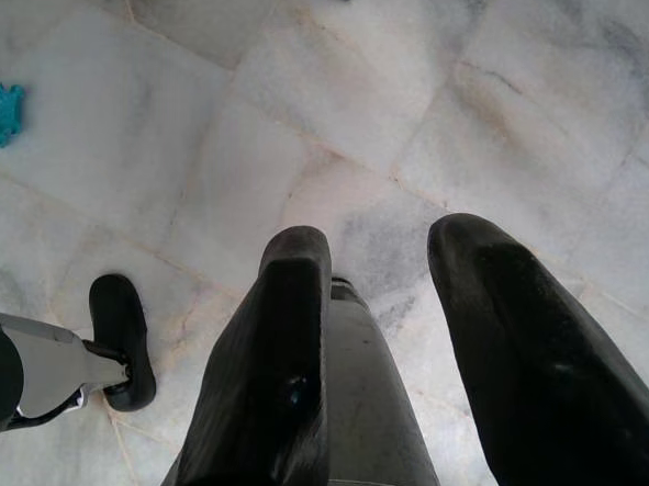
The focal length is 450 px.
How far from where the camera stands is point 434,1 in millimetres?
624

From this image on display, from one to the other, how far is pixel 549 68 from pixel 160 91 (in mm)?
555

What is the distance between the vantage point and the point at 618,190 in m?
0.616

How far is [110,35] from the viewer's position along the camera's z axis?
0.638 m

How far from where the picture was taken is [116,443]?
636 mm

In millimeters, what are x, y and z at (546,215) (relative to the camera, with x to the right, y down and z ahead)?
(313, -39, 618)

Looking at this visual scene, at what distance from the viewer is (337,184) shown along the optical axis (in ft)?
2.044

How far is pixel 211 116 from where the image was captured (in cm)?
62.9

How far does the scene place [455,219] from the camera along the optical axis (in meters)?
0.094

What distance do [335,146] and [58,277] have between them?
43.8 centimetres

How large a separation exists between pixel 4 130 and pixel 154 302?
12.64 inches

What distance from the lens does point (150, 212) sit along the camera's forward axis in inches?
24.88

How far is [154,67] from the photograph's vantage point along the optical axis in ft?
2.080

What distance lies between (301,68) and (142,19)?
9.59 inches

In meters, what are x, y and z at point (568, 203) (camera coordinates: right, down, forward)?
(0.344, -0.056, 0.617)

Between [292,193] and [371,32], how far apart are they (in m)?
0.257

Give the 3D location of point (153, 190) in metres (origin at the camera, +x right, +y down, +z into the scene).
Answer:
(-0.243, -0.075, 0.632)

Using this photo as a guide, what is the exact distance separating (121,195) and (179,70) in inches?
7.79
